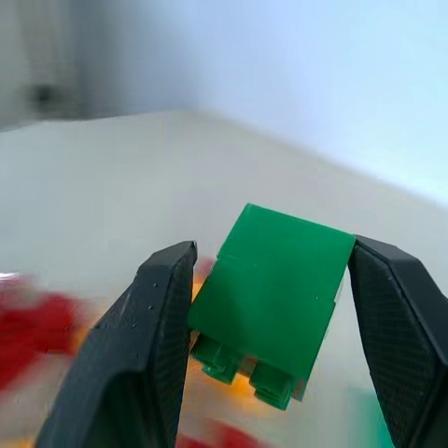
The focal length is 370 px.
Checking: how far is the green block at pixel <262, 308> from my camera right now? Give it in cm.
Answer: About 8.8 cm.
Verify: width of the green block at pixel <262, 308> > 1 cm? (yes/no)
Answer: Yes
